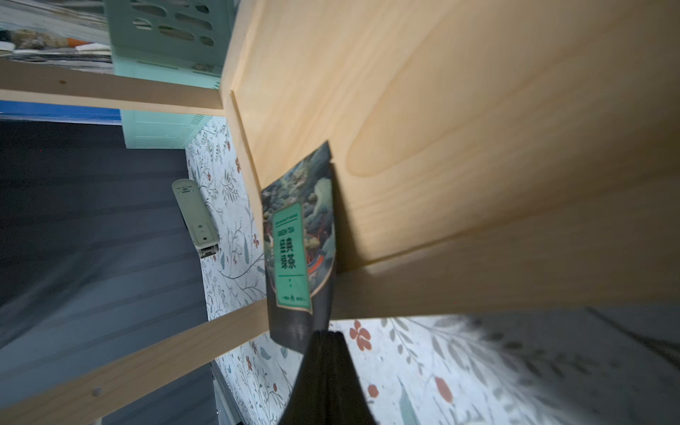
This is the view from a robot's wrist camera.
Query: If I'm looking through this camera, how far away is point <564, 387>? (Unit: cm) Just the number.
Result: 7
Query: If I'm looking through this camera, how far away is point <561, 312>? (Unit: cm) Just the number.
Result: 7
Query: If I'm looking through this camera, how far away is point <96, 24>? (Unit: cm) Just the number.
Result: 16
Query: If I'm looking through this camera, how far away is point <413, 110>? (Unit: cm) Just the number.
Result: 7
